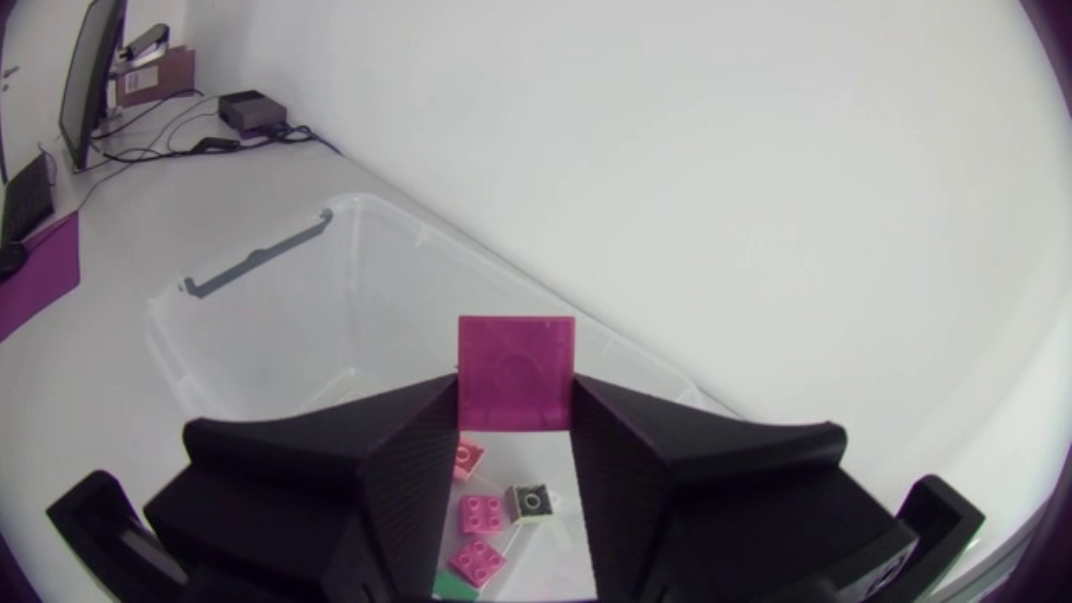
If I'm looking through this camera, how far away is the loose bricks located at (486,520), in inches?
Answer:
10.1 in
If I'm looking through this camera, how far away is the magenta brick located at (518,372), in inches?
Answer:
3.9 in
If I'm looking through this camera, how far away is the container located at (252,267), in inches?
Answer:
7.9 in
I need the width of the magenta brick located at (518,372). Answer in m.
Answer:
0.031 m
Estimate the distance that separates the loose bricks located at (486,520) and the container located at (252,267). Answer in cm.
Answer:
25.1 cm
